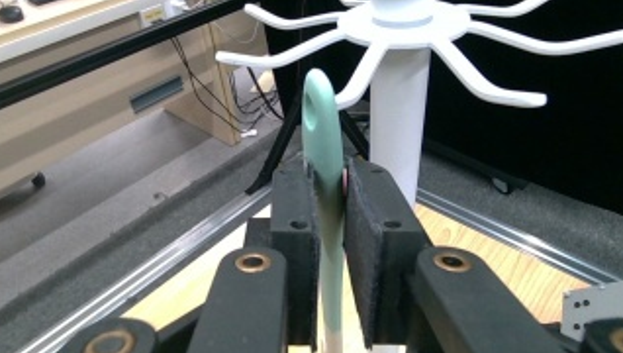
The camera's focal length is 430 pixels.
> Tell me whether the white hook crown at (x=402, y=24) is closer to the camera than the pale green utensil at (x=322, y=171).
No
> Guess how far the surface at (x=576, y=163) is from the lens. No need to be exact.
Approx. 1.2 m
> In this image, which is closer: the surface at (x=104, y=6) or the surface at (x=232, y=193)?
The surface at (x=104, y=6)
